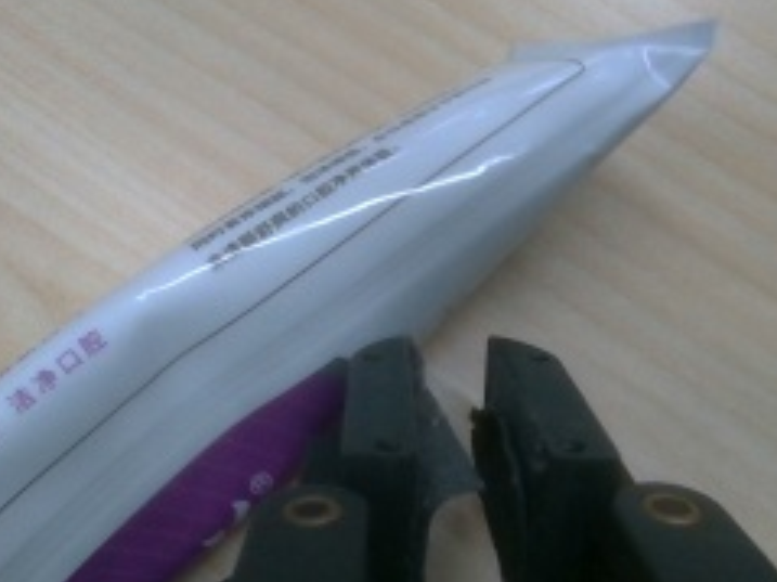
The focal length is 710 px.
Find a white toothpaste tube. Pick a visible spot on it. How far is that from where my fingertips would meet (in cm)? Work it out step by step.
Where the fingertips would meet: pixel (438, 388), depth ≈ 11.2 cm
White toothpaste tube: pixel (102, 450), depth ≈ 8.0 cm
Forward = object depth - fingertip depth = 8.0 - 11.2 = -3.2 cm
Right of the fingertips ≈ -4.0 cm
Down from the fingertips ≈ 0.5 cm
Total distance = √(forward² + right² + down²) = √((-3.2)² + (-4.0)² + 0.5²) = 5.1 cm
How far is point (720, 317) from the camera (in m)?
0.133
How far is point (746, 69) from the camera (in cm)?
15.2
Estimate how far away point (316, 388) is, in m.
0.093
